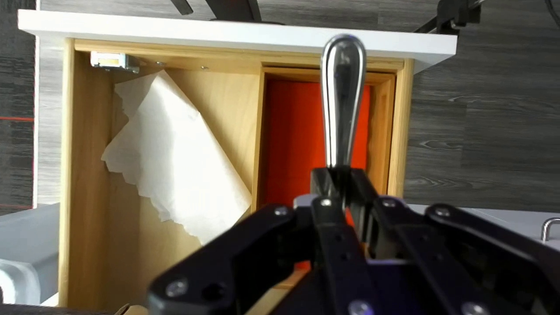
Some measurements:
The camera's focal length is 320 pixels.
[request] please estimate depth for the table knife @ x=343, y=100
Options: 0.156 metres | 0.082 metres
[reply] 0.156 metres
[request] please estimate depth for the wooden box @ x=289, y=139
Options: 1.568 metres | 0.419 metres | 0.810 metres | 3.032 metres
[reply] 0.419 metres
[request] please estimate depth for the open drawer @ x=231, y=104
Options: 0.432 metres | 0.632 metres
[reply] 0.432 metres
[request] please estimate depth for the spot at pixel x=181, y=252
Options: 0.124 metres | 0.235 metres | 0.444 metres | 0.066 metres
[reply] 0.444 metres
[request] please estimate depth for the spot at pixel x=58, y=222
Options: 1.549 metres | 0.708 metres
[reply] 0.708 metres
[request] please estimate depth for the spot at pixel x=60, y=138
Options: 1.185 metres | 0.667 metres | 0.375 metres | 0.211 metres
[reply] 1.185 metres
